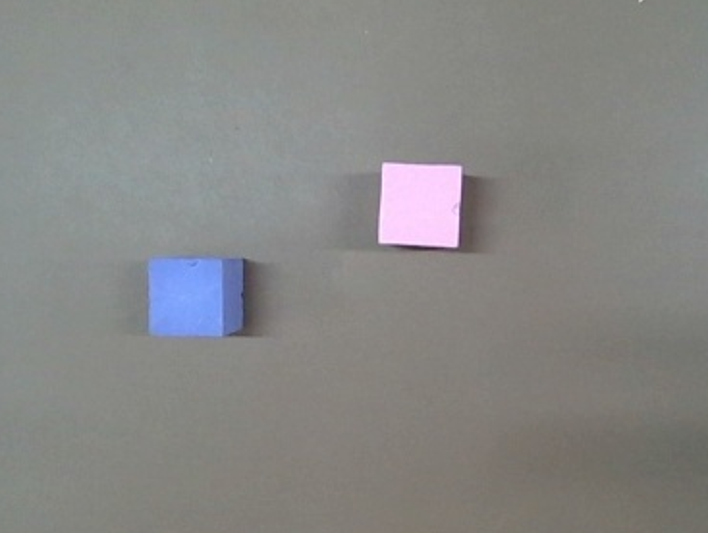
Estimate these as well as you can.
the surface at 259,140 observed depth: 0.636 meters
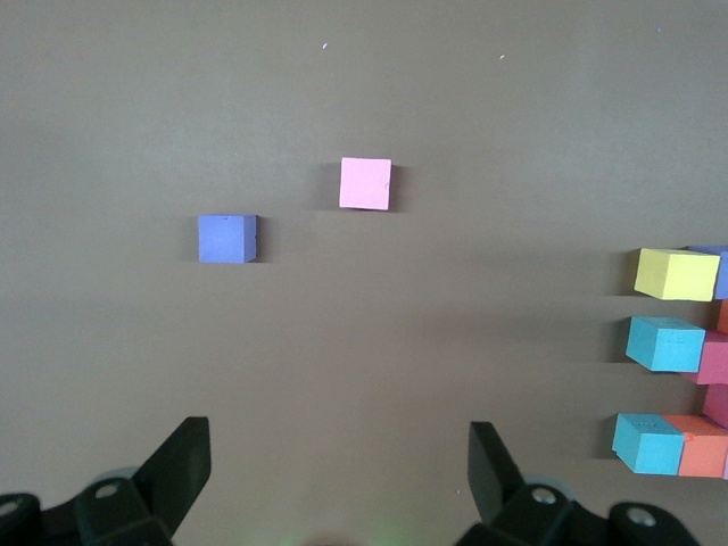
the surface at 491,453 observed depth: 0.126 meters
